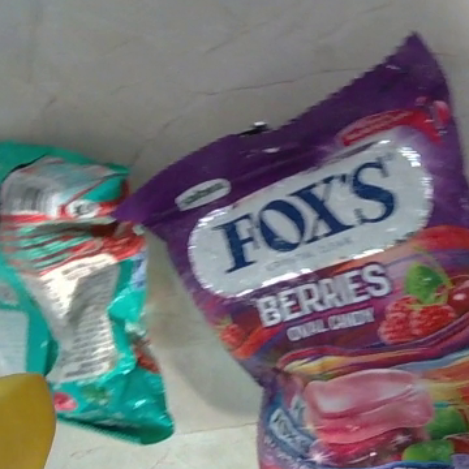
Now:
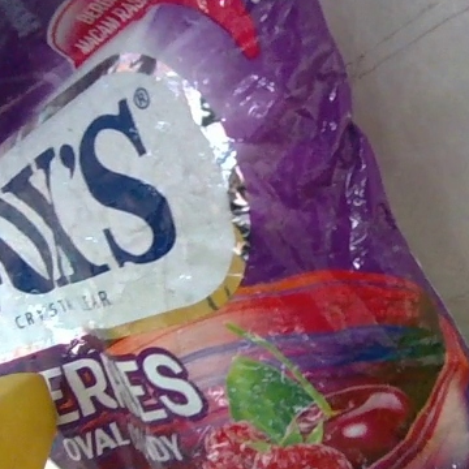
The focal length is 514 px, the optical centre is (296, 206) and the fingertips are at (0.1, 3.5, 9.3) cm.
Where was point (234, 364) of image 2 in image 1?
[412, 265]
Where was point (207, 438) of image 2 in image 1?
[388, 306]
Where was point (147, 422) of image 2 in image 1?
[356, 303]
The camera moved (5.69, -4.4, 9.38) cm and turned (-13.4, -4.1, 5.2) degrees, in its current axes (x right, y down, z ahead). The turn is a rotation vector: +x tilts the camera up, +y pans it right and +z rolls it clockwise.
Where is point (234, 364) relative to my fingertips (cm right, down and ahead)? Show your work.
Match in image 1: (412, 265)
Lens distortion: small
With the camera's turn undone = (412, 265) rotated by (13.4, 4.1, -5.2) degrees = (451, 132)
Shift in y = 132 − 364 = -232 px
Pixels from centre = 132 − 206 = -74 px
Depth = (focal length × move down − pixels from centre × move ahead) / shift = (514 × (-4.4) − (-74) × 9.38) / (-232) = (-2261.6 − (-694.12)) / (-232) = -1567.48 / (-232) = 6.8 cm
Right of the camera = (x − centre x) × depth / focal length = (234 − 296) × 6.8 / 514 = -0.8 cm
Down from the camera = (y − centre y) × depth / focal length = (364 − 206) × 6.8 / 514 = 2.1 cm
From the fingertips = (right, down, depth) − fingertips = (-0.8, 2.1, 6.8) − (0.1, 3.5, 9.3) = (-0.9, -1.4, -2.5) cm
Between the fingers? no
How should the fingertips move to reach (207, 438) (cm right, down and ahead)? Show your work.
Match in image 1: (388, 306)
Lens distortion: small
With the camera's turn undone = (388, 306) rotated by (13.4, 4.1, -5.2) degrees = (428, 175)
Shift in y = 175 − 438 = -263 px
Pixels from centre = 175 − 206 = -31 px
Depth = (focal length × move down − pixels from centre × move ahead) / shift = (514 × (-4.4) − (-31) × 9.38) / (-263) = (-2261.6 − (-290.78)) / (-263) = -1970.82 / (-263) = 7.5 cm
Right of the camera = (x − centre x) × depth / focal length = (207 − 296) × 7.5 / 514 = -1.3 cm
Down from the camera = (y − centre y) × depth / focal length = (438 − 206) × 7.5 / 514 = 3.4 cm
From the fingertips = (right, down, depth) − fingertips = (-1.3, 3.4, 7.5) − (0.1, 3.5, 9.3) = (-1.4, -0.1, -1.8) cm
Between the fingers? yes
